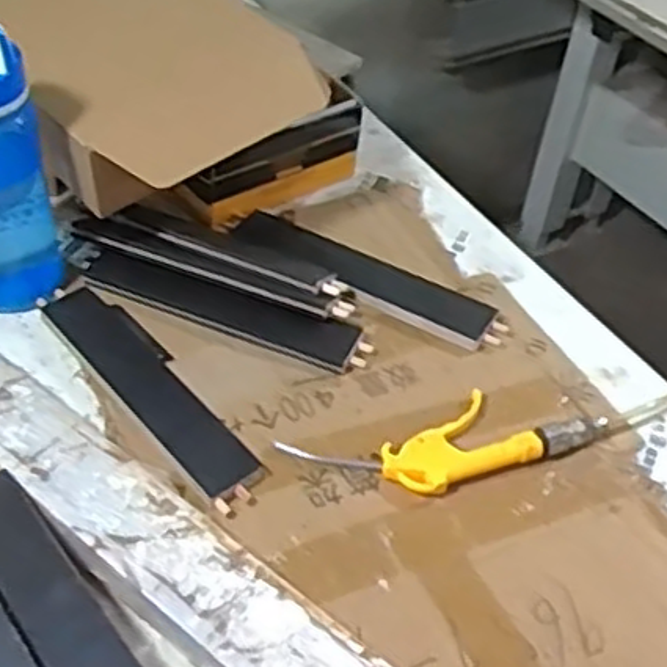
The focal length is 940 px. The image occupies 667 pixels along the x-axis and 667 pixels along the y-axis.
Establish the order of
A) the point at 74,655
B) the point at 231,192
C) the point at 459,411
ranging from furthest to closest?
1. the point at 231,192
2. the point at 459,411
3. the point at 74,655

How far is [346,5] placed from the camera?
1753 mm

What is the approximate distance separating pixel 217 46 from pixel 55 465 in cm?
41.7

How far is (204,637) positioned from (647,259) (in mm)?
1822

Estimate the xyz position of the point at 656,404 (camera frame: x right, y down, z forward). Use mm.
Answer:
(288, 63, 884)

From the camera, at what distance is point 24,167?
0.84 metres

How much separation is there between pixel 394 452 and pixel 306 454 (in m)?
0.07

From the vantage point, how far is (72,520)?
68.1 cm

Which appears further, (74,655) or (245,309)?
(245,309)

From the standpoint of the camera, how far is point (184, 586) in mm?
660

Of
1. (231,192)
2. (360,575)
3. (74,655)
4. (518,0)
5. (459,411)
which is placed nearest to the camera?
(74,655)

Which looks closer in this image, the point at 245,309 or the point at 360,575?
the point at 360,575

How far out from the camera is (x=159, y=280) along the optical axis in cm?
94.7

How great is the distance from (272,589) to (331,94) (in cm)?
57.2

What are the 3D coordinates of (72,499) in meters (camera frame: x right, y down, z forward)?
(-0.196, 0.125, 0.694)

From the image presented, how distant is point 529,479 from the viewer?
2.642 ft

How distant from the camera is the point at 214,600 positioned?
0.66m

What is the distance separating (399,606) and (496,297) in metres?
0.38

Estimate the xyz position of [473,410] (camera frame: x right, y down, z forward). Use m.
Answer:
(0.121, 0.068, 0.850)

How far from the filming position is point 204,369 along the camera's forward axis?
2.827ft

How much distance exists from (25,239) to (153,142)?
18.0 centimetres

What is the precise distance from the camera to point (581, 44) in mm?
1970

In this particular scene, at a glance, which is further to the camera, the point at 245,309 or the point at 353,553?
the point at 245,309
